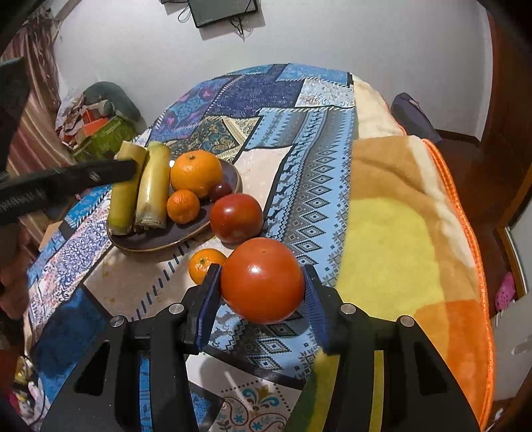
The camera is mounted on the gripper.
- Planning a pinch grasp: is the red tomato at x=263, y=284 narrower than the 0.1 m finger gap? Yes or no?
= Yes
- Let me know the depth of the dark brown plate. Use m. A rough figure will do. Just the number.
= 0.21
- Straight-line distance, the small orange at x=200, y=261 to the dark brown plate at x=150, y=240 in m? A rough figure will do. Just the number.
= 0.09
